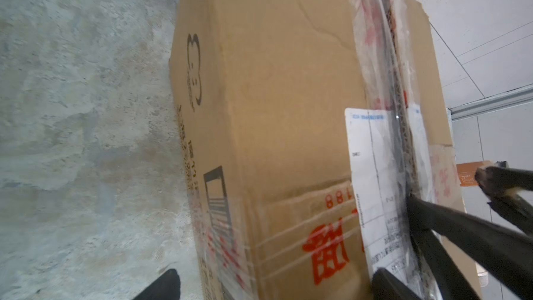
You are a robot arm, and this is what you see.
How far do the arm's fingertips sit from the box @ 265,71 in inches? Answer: 3 inches.
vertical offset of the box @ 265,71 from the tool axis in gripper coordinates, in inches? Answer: It's 3 inches up in the gripper's frame.
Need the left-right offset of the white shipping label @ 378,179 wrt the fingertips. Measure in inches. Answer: Right: 2 inches.
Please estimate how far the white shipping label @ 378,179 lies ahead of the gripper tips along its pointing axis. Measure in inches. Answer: 1 inch.
